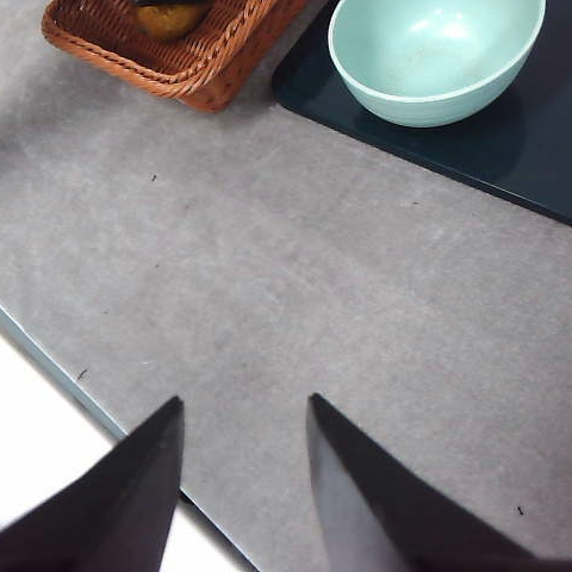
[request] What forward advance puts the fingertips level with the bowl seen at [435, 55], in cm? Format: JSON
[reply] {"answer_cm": 30.1}
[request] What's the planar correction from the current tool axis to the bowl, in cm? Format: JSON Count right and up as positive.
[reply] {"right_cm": 13.3, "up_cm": 8.5}
